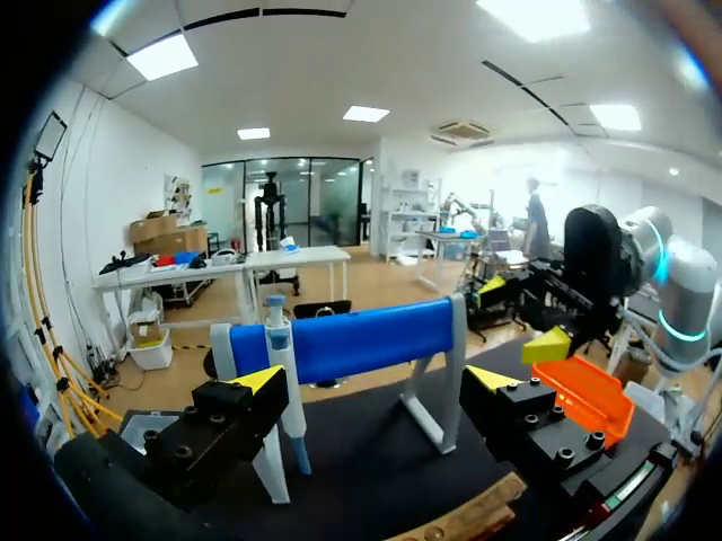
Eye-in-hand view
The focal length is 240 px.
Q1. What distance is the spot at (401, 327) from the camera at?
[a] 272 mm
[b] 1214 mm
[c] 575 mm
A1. a

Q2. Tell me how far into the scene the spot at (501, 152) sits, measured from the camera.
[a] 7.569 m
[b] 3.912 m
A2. b

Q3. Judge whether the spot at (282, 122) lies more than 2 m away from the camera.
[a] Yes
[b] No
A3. a

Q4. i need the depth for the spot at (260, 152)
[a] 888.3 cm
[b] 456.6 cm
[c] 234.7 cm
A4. b

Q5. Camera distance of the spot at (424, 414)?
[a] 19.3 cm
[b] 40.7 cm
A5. b

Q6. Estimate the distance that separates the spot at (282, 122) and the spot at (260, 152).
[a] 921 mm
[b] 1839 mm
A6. b

